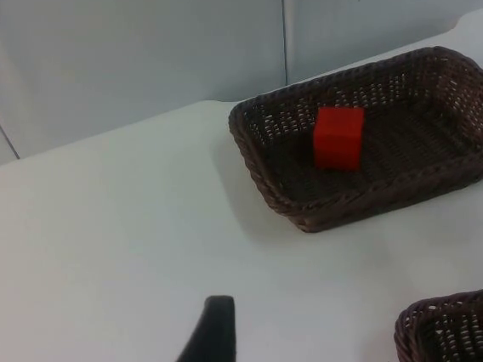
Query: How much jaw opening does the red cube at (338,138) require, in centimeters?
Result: Roughly 4.9 cm.
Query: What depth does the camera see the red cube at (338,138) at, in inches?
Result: Looks like 21.9 in.
